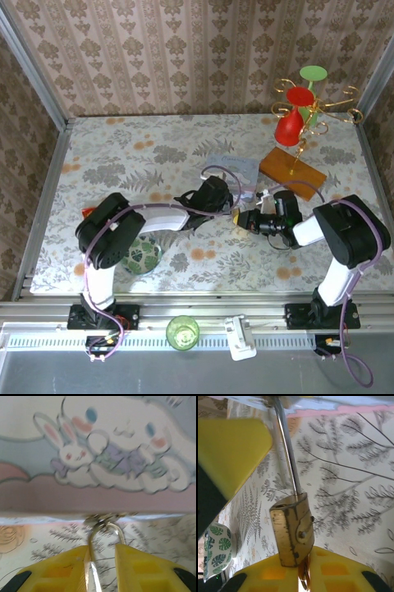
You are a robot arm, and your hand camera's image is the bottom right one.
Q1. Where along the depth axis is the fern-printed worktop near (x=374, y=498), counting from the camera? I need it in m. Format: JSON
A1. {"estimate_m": 0.078}

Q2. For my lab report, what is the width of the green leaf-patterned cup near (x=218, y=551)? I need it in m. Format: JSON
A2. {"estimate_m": 0.059}

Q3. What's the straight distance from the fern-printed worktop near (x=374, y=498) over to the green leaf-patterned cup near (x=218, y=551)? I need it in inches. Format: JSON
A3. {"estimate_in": 11.7}

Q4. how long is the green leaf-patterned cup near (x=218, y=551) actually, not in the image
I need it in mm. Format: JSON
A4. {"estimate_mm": 93}

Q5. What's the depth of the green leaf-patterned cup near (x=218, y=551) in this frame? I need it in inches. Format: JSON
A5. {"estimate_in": 11.3}

